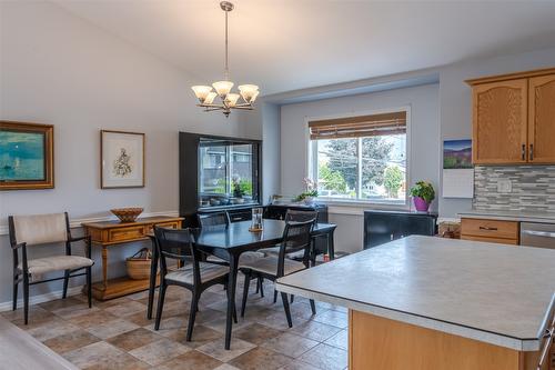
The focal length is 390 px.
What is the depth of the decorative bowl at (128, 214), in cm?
426.2
